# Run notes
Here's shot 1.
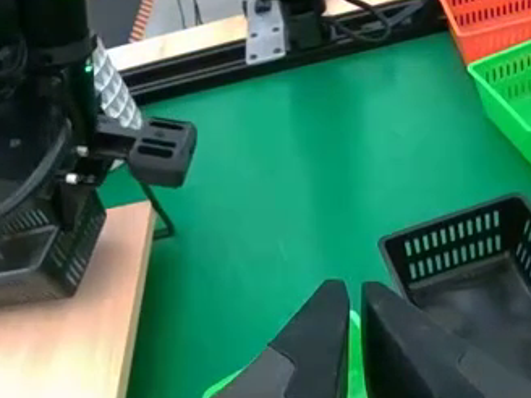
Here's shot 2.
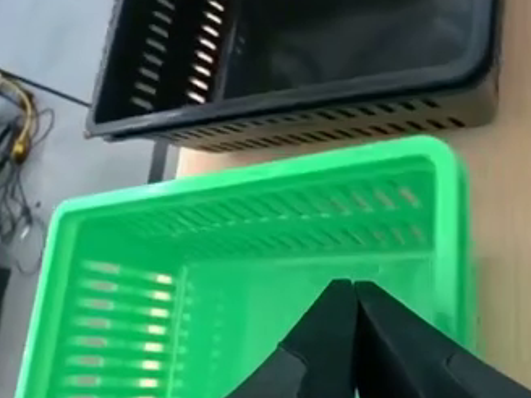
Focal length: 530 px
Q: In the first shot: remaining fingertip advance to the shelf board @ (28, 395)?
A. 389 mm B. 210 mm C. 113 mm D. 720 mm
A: B
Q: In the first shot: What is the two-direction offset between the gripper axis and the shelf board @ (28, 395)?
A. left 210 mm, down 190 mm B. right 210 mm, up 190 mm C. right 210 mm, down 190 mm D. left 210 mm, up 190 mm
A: A
